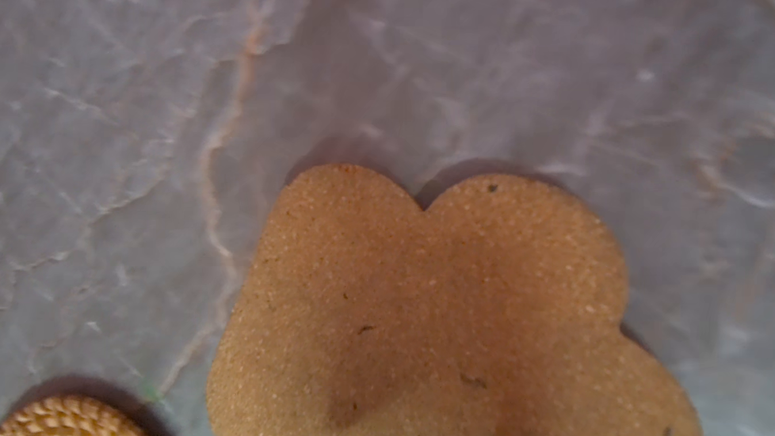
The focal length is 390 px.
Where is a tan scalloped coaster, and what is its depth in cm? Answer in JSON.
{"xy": [422, 334], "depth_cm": 10.1}
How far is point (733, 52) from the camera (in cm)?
9.0
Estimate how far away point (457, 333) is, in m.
0.099
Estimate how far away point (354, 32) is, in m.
0.111
